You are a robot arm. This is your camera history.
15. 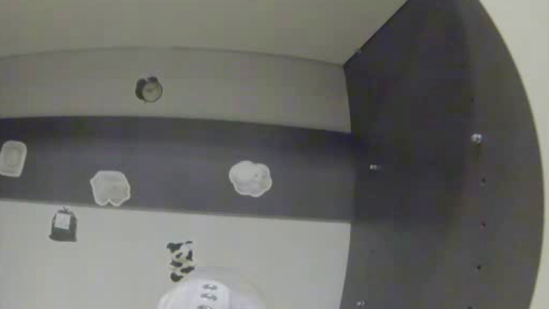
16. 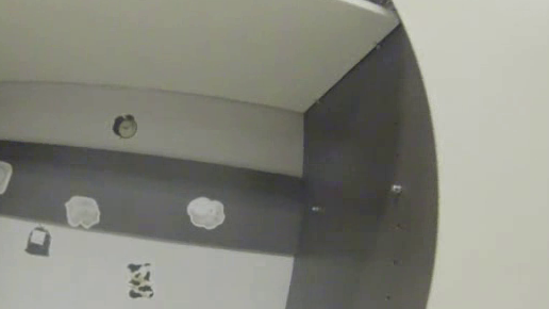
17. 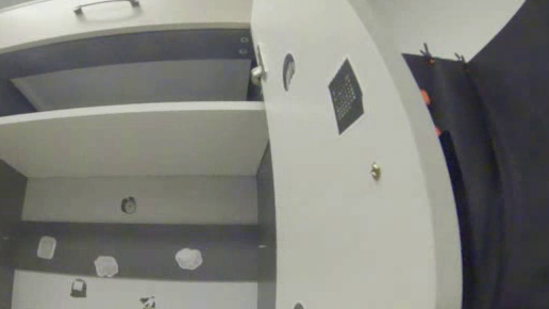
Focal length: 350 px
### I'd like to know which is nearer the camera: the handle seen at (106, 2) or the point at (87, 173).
Going with the handle seen at (106, 2).

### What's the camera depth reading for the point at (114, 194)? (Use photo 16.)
Roughly 394 mm.

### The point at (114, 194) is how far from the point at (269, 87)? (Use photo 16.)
The distance is about 266 mm.

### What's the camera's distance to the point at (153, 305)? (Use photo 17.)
Its depth is about 533 mm.

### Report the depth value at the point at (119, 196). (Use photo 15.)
That's 349 mm.

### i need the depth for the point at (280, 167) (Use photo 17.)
It's 381 mm away.

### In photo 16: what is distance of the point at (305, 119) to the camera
The point at (305, 119) sits about 519 mm away.

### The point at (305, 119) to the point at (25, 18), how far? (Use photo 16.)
It's about 405 mm.

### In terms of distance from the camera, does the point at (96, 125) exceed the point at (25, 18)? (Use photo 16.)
Yep

